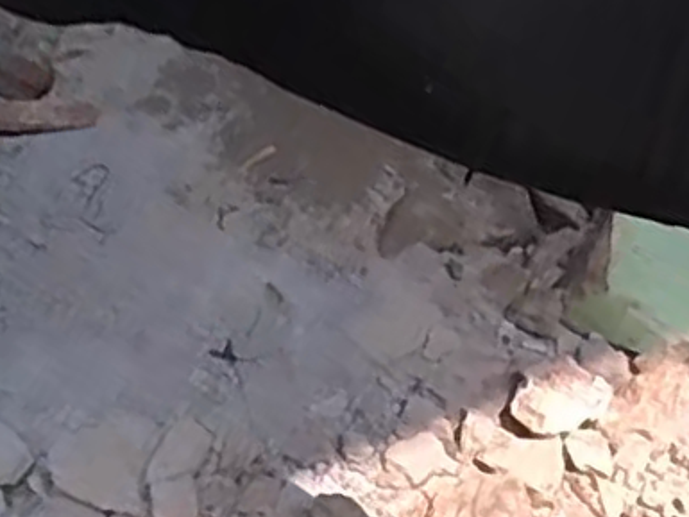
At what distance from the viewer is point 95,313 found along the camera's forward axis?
85.3 centimetres

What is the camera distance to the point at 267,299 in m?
0.854

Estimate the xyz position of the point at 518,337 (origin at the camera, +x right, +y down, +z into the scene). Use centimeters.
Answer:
(14.3, 6.5, 84.5)

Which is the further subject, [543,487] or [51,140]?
[51,140]

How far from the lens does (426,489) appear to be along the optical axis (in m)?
0.752

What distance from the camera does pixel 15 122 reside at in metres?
1.001

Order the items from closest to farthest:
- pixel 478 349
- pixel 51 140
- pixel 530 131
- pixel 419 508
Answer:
pixel 530 131 < pixel 419 508 < pixel 478 349 < pixel 51 140

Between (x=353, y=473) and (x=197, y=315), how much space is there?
0.616 feet

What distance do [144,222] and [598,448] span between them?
0.439 metres

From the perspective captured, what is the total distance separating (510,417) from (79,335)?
1.147 feet

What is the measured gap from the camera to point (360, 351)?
82.3 centimetres

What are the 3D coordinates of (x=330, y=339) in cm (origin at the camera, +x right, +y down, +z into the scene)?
(-1.1, 6.5, 83.3)

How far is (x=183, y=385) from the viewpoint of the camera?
821 mm

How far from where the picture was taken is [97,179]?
961 mm

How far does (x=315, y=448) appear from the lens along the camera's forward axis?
0.789 m

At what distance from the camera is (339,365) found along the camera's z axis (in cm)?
82.4

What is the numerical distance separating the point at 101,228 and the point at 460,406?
361 mm

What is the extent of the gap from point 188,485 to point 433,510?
0.600 feet

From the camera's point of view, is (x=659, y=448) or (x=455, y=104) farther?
(x=659, y=448)

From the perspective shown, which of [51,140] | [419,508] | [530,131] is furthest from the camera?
[51,140]

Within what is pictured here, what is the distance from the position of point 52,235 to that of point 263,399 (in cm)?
25.7

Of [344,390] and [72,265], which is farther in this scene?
[72,265]

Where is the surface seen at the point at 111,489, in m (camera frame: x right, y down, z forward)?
(-0.168, 0.167, 0.746)
